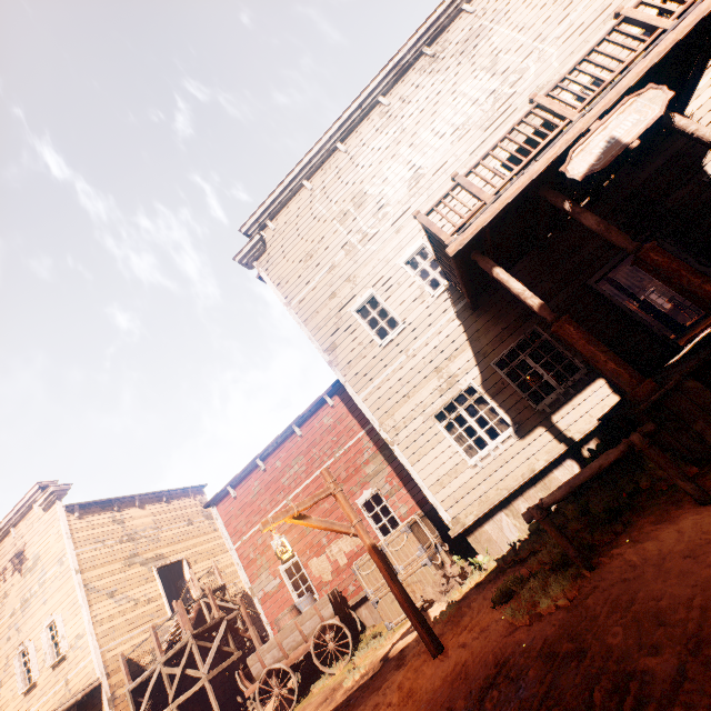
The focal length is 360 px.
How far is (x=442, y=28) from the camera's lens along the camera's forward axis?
37.9 feet

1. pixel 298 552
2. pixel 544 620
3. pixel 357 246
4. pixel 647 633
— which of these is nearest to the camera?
pixel 647 633

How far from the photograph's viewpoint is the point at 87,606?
1413 centimetres

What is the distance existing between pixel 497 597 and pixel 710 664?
148 inches

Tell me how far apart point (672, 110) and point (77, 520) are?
2490 centimetres

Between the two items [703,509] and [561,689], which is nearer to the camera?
[561,689]

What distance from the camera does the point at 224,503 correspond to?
48.4 ft

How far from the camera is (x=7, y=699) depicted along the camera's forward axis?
14.7 meters

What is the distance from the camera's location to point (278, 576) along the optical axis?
1312 centimetres

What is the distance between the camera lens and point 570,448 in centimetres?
790

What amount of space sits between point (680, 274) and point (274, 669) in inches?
511

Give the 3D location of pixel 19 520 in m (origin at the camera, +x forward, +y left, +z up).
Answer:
(16.91, 15.98, -7.85)

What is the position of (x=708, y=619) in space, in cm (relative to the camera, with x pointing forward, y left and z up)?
(252, -250, -187)

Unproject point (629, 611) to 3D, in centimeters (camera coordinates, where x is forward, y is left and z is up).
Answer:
(319, -245, -229)

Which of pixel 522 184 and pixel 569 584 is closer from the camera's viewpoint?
pixel 569 584

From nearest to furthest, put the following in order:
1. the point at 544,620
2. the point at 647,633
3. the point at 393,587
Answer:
the point at 647,633 → the point at 544,620 → the point at 393,587

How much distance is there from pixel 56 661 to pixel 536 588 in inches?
746

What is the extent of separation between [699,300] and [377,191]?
869 cm

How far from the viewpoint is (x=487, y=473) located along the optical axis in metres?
8.36

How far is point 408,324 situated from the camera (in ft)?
32.6

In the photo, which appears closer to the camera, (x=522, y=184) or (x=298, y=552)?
(x=522, y=184)

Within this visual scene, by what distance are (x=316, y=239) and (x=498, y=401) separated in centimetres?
769

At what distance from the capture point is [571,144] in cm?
596
